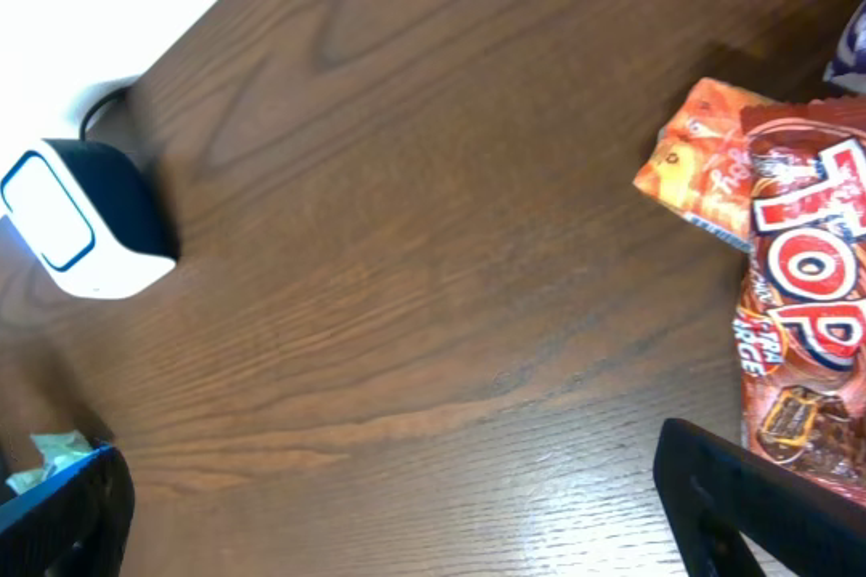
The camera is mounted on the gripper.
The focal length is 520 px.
how much sideways and how much vertical for the gripper to target the packet at pixel x=693, y=175
A rough figure will do. 135 mm right, 22 mm up
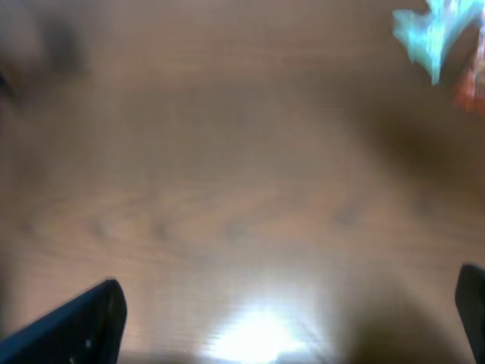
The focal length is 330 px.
how much sideways and how much vertical for the gripper to target the teal wrapper at pixel x=427, y=31
A rough figure will do. 173 mm right, 72 mm up
